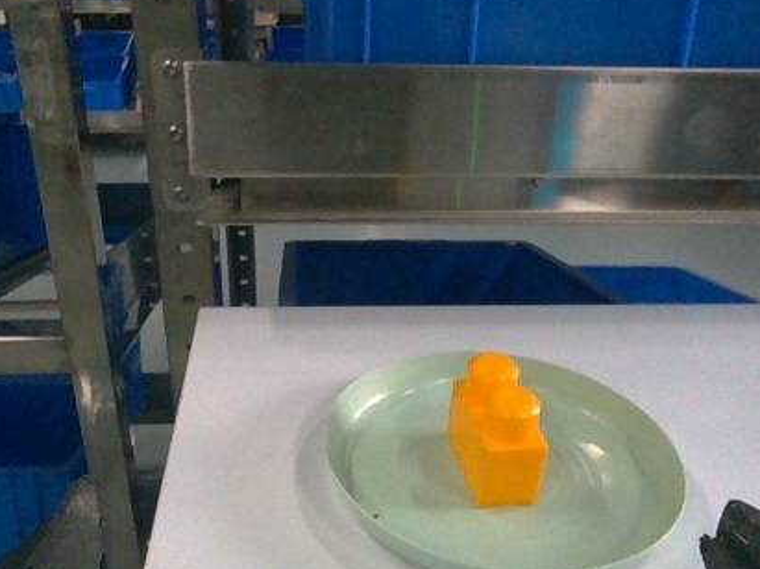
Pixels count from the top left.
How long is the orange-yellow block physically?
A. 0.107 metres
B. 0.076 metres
B. 0.076 metres
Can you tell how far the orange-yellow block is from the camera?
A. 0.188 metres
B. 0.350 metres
B. 0.350 metres
